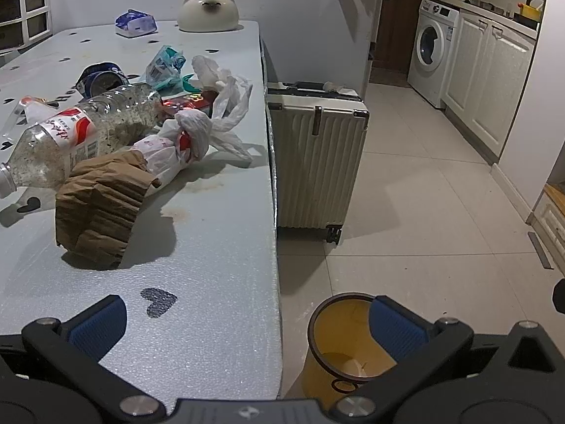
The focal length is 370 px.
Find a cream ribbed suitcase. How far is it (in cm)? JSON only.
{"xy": [318, 159], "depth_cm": 117.3}
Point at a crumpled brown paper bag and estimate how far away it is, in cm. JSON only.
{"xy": [101, 209], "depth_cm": 27.1}
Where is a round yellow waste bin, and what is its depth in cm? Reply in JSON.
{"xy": [340, 351], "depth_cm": 99.0}
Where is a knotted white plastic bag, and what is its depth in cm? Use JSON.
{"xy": [195, 135], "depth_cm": 36.7}
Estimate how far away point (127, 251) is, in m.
0.29
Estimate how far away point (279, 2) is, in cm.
105.6
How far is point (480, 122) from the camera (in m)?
1.98
